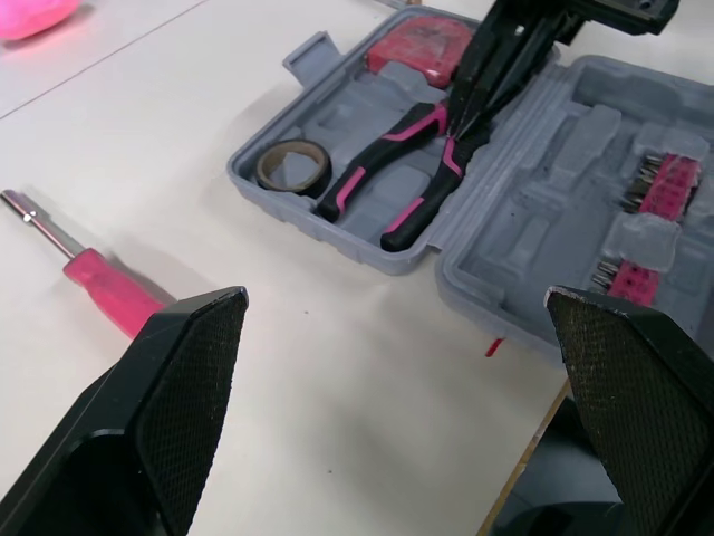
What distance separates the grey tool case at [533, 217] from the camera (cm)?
21.5 cm
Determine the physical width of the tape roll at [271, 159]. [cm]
4.2 cm
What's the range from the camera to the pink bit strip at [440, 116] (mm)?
249 mm
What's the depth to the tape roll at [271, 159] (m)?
0.249 m
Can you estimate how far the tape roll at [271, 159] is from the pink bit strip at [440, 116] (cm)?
10.0 cm
